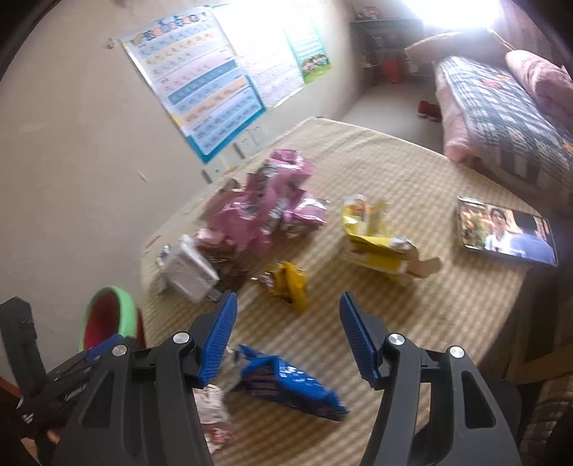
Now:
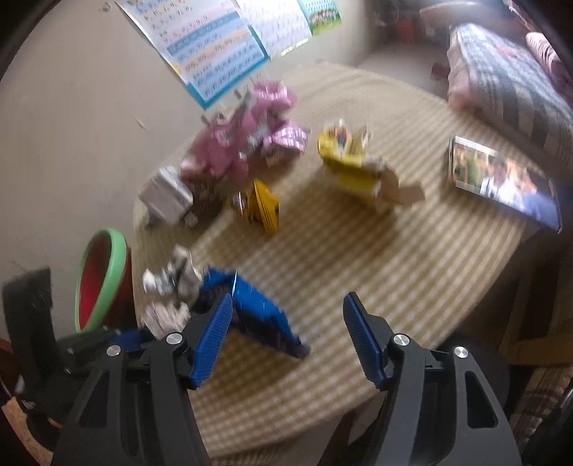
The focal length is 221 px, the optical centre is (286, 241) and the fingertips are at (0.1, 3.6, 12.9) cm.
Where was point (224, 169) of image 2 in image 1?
[246, 243]
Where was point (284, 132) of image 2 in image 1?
[304, 205]
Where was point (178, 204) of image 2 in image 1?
[204, 283]
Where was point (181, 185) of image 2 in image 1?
[204, 261]
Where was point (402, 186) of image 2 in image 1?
[423, 260]
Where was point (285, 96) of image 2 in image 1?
[303, 165]
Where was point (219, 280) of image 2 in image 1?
[261, 363]
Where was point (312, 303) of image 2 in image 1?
[347, 373]
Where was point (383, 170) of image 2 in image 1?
[408, 249]
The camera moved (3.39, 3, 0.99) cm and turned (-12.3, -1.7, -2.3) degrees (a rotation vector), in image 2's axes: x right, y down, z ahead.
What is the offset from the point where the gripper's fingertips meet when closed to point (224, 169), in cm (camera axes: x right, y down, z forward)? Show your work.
Match in image 1: (246, 243)
Lens distortion: too large to triangulate
Depth by eye: about 23.4 cm
Right of the camera: about -7.1 cm
Down from the camera: about -8.2 cm
Offset = (right, down, depth) - fingertips = (-7.1, -8.2, 23.4) - (0.1, 3.6, 12.9) = (-7.2, -11.8, 10.5) cm
Would the fingertips close on that exact spot? no
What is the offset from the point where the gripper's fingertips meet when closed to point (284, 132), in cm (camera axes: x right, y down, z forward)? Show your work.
Match in image 1: (304, 205)
Lens distortion: small
With the camera's turn undone = (304, 205) rotated by (12.3, 1.7, 2.3) degrees = (314, 154)
Parallax in x = 314 - 284 = 30 px
Pixels from centre = 314 - 286 = 28 px
Depth = (focal length * move right - pixels from centre * move ahead) / parallax = (221 * 3.39 - 28 * 0.99) / 30 = (749.19 - 27.72) / 30 = 721.47 / 30 = 24.0 cm
Right of the camera: about -0.3 cm
Down from the camera: about -12.9 cm
Offset = (right, down, depth) - fingertips = (-0.3, -12.9, 24.0) - (0.1, 3.6, 12.9) = (-0.4, -16.5, 11.1) cm
Would the fingertips close on that exact spot? no
